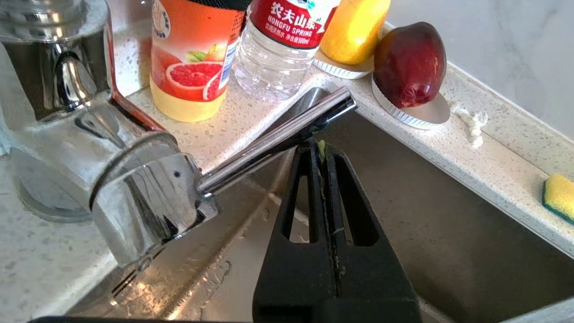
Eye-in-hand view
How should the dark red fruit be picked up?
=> Grip it gently around its sides so the skin doesn't bruise.
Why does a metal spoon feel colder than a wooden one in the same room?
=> Metal conducts heat away from your hand faster than wood does.
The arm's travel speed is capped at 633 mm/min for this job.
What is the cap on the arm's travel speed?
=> 633 mm/min
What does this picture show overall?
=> A black gripper reaches over a metal kitchen sink beside a chrome tap, with bottles, fruit and a sponge on the speckled counter.
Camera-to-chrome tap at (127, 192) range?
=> Approximately 12.1 cm.
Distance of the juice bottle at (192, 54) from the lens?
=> About 20.3 cm.
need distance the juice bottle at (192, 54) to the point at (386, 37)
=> Best guess: 24.9 cm.
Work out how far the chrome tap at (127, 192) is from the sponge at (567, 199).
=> About 44.3 cm, straight-line.
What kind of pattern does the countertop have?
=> Small speckles on a pale surface
